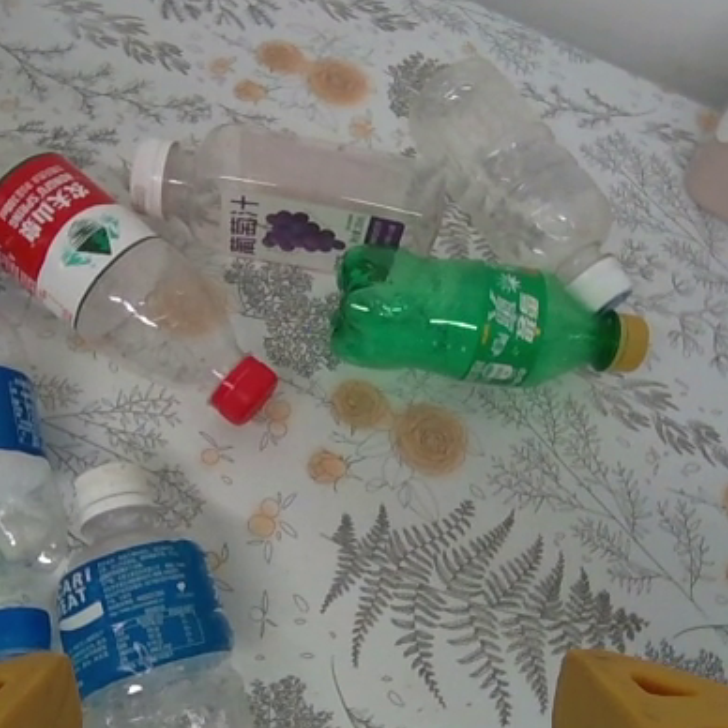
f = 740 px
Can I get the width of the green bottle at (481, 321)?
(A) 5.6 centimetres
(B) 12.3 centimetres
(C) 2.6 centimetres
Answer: A
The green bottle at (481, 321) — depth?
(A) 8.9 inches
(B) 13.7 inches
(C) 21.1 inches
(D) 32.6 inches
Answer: B
